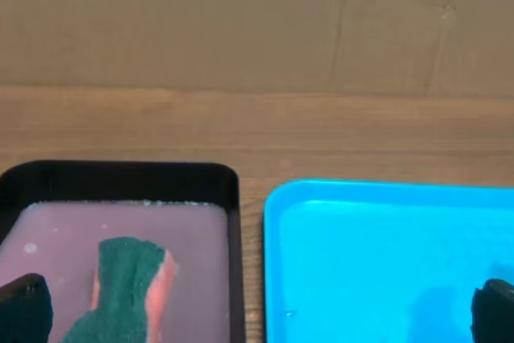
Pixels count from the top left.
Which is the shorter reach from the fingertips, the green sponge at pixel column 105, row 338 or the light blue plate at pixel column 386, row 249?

the green sponge

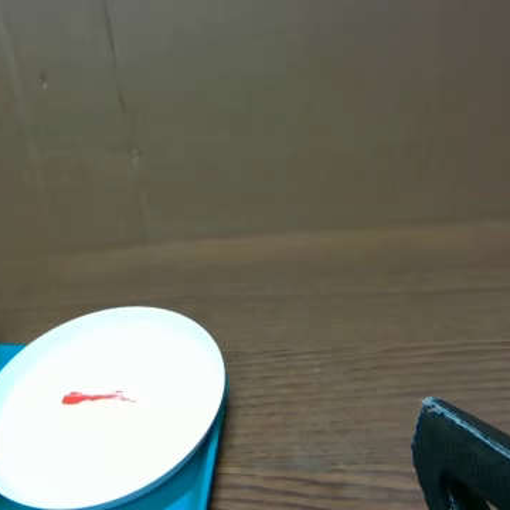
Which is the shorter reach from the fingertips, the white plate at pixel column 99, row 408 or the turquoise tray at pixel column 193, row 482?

the turquoise tray

